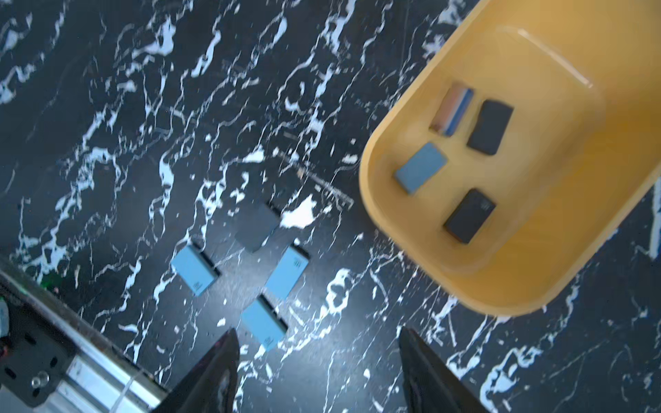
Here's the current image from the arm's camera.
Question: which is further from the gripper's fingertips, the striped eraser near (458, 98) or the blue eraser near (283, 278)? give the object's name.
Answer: striped eraser

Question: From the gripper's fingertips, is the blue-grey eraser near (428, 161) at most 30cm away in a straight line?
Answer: yes

